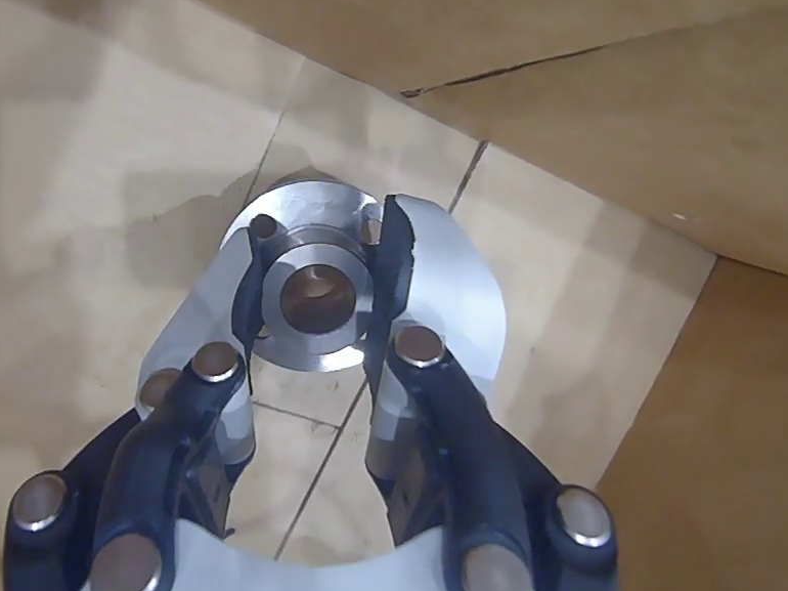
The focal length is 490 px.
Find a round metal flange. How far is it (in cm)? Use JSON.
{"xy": [310, 296], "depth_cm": 12.2}
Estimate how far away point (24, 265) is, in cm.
14.1
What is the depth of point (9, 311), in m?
0.143
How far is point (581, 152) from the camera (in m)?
0.121
